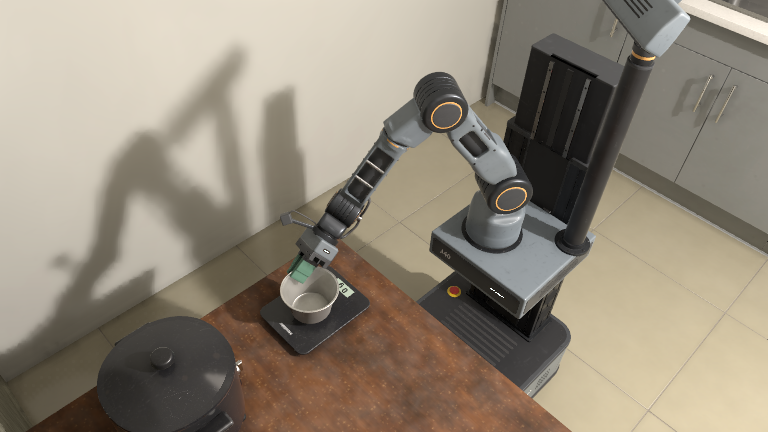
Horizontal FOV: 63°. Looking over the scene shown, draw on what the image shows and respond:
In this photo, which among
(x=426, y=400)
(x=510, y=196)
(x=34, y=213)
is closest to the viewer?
(x=426, y=400)

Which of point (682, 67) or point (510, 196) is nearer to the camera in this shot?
point (510, 196)

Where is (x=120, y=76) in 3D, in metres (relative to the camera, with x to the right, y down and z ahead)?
(-0.762, -0.404, 1.804)

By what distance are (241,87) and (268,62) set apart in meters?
0.13

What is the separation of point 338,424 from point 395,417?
121 mm

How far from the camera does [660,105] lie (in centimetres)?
261.6

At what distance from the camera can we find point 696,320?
241.4 cm

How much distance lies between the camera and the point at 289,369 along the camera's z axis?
1387 millimetres

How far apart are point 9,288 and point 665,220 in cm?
258.0

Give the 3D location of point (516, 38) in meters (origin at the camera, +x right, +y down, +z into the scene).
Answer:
(0.636, -0.852, 2.992)

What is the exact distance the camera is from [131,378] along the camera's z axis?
112.3 cm

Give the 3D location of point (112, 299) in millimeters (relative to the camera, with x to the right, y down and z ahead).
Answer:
(-984, 303, 2260)

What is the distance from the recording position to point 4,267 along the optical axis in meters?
1.87

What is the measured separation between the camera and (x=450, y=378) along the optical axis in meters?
1.39

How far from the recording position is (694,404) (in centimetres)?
216.3

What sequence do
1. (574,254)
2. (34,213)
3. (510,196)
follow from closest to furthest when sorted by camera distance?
(510,196)
(574,254)
(34,213)

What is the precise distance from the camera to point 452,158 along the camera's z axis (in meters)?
3.04

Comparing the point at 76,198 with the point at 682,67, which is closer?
the point at 76,198

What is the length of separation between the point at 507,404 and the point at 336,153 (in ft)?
5.32

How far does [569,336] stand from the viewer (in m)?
2.04

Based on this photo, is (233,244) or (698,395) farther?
(233,244)

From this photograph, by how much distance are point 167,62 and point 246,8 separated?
0.31 meters

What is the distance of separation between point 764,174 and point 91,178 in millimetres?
2444
